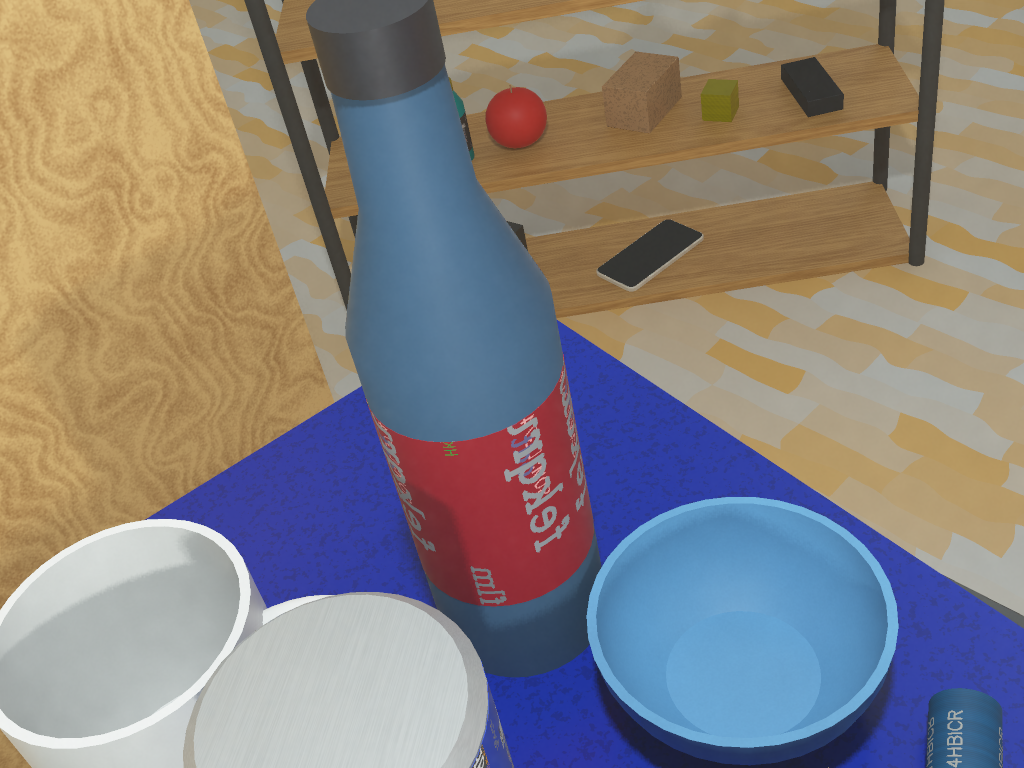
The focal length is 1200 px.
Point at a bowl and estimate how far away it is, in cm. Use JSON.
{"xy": [742, 629], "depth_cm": 40.6}
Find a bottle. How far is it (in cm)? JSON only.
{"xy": [457, 350], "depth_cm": 31.7}
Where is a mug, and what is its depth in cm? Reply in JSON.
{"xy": [123, 643], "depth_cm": 39.8}
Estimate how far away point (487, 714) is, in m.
0.280
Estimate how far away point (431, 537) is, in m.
0.372
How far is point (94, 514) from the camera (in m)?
0.658
